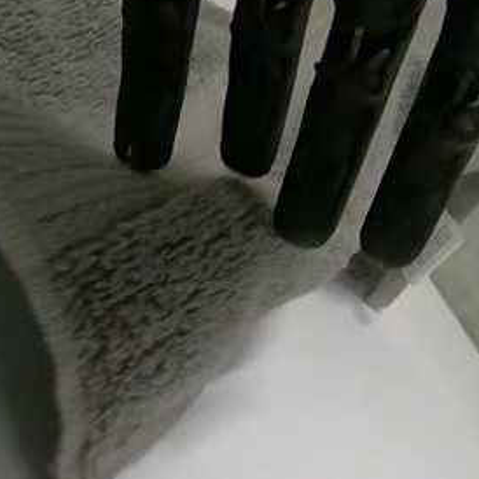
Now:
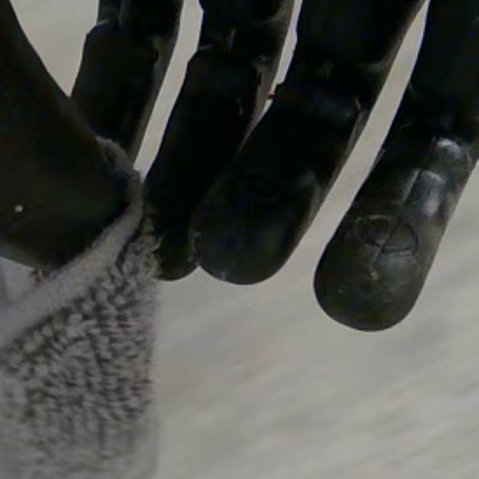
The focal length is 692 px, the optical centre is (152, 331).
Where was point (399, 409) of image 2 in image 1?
out of view
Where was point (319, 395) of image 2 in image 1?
out of view
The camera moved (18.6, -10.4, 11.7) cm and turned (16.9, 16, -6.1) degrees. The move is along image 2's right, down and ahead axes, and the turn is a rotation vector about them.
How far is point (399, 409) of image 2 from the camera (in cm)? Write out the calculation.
Same point in image 1: out of view, so can't triangulate
Estimated depth ≈ 47.1 cm
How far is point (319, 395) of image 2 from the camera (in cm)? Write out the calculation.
Same point in image 1: out of view, so can't triangulate
Estimated depth ≈ 48.8 cm
